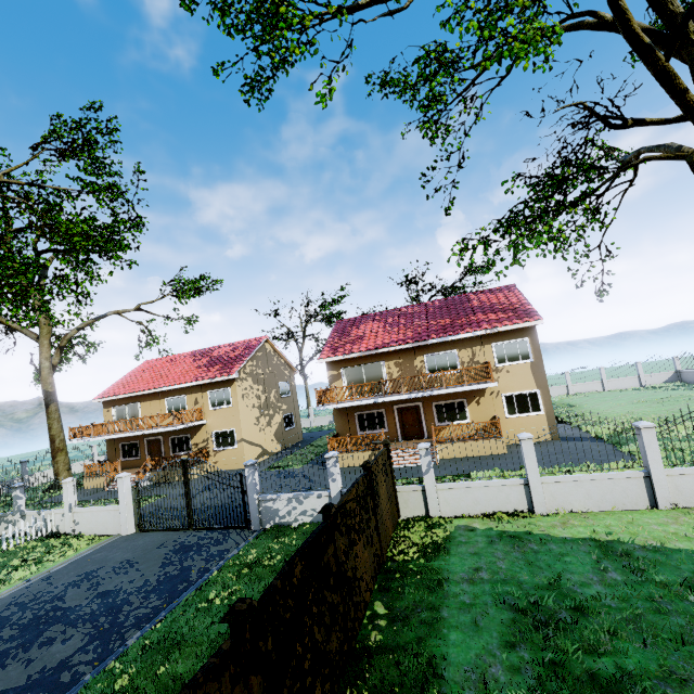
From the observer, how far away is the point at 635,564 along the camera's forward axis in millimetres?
7309

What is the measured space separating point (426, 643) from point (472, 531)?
14.2 feet

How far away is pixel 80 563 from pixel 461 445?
1725 cm

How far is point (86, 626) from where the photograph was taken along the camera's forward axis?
860cm

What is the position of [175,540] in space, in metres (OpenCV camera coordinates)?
(-6.56, 7.39, 13.24)

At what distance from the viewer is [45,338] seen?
28266mm

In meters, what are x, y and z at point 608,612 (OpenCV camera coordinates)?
(4.66, 4.72, 6.18)

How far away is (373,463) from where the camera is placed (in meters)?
9.29

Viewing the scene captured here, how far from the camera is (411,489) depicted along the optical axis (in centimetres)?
1167

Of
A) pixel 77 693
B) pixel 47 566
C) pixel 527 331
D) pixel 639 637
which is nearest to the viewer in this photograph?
pixel 639 637

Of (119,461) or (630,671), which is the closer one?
(630,671)

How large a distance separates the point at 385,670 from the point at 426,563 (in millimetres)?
3238

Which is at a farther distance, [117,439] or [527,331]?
[117,439]

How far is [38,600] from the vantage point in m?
10.3

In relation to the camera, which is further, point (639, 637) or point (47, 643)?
point (47, 643)

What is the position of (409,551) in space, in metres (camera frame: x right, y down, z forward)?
(1.67, 5.47, 9.29)

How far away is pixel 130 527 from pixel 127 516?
1.65 ft

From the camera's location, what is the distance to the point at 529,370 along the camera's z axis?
65.4ft

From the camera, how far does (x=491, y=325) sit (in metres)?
20.2

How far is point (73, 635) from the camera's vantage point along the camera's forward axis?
8289 millimetres

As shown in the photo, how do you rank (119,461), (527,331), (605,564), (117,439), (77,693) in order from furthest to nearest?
(117,439) → (119,461) → (527,331) → (605,564) → (77,693)

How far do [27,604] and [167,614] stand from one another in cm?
534

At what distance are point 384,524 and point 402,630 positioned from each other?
10.7ft
